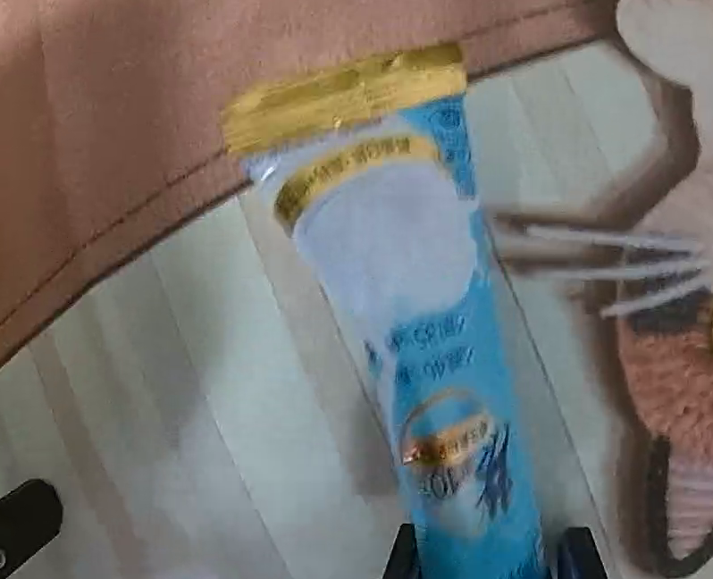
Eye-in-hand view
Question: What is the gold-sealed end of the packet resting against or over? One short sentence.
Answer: It's over the edge of the brownish-pink cloth.

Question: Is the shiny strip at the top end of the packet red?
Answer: No, it's gold.

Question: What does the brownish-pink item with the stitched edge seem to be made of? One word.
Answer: Fabric

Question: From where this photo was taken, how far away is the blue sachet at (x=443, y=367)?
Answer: ~3.4 inches

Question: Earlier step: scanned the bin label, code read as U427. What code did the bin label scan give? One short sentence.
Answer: The bin label scan read U427.

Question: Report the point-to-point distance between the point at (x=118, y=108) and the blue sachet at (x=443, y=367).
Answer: ~4.2 inches

